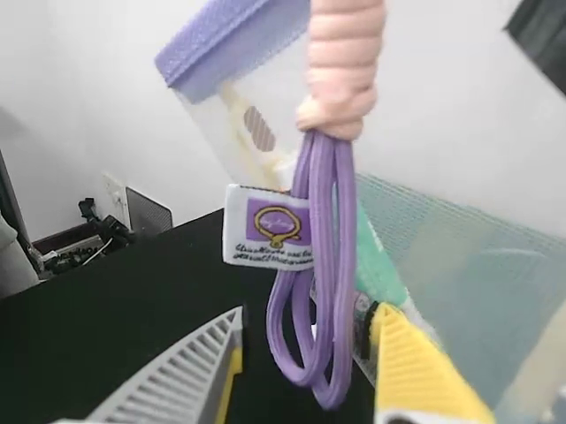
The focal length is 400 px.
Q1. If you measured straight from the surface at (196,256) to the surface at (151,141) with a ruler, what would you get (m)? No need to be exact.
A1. ~0.84 m.

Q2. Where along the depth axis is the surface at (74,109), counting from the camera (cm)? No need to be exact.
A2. ~135 cm.

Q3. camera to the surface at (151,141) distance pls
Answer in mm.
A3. ~1215 mm.

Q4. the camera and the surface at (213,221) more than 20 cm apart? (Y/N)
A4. Y.

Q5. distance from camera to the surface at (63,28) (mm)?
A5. ~1218 mm.

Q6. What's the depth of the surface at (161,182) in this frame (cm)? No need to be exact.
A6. ~128 cm.

